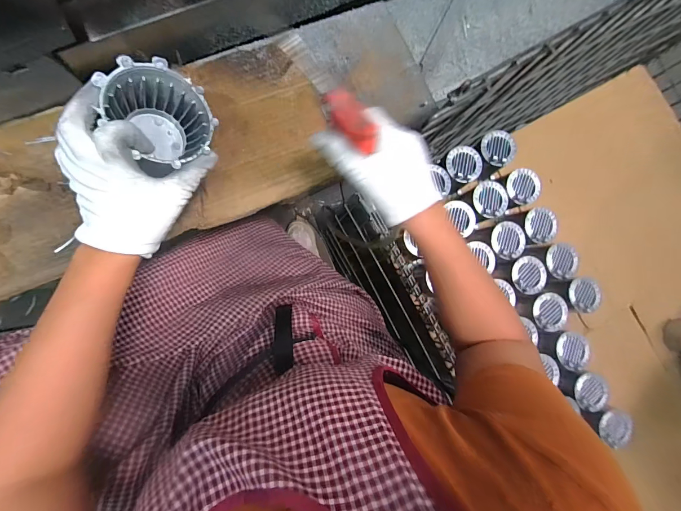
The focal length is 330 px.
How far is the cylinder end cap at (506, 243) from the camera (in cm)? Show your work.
Edge pixels: (508, 220), (508, 260)
True size ≈ 9.2 cm
Size in pixels = 260 - 220 = 40 px
Depth = focal length × true size / size in pixels = 330 × 9.2 / 40 = 75.9 cm
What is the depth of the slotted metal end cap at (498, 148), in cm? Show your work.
Edge pixels: (498, 130), (498, 167)
True size ≈ 9.1 cm
Size in pixels = 167 - 130 = 37 px
Depth = focal length × true size / size in pixels = 330 × 9.1 / 37 = 81.2 cm
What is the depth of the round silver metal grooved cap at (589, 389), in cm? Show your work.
Edge pixels: (591, 372), (591, 412)
True size ≈ 8.9 cm
Size in pixels = 412 - 372 = 40 px
Depth = focal length × true size / size in pixels = 330 × 8.9 / 40 = 73.4 cm
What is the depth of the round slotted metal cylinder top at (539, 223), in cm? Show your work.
Edge pixels: (541, 207), (541, 244)
True size ≈ 8.8 cm
Size in pixels = 244 - 207 = 37 px
Depth = focal length × true size / size in pixels = 330 × 8.8 / 37 = 78.5 cm
